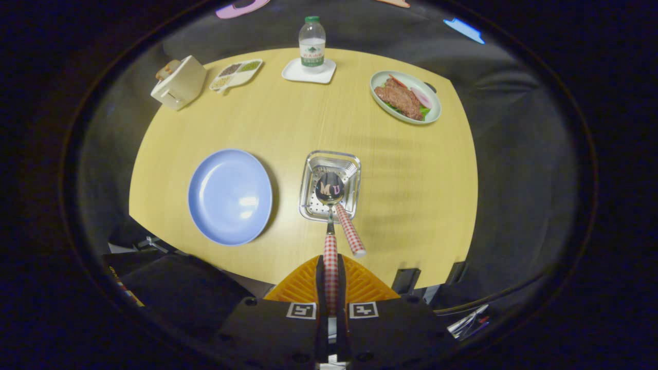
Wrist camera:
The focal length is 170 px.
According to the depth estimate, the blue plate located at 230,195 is 308 mm from the camera.
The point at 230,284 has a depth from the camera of 297 mm.
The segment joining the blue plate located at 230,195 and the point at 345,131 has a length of 291 mm.
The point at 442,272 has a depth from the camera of 320 mm.
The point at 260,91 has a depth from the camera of 340 mm.
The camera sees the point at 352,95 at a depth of 351 mm.
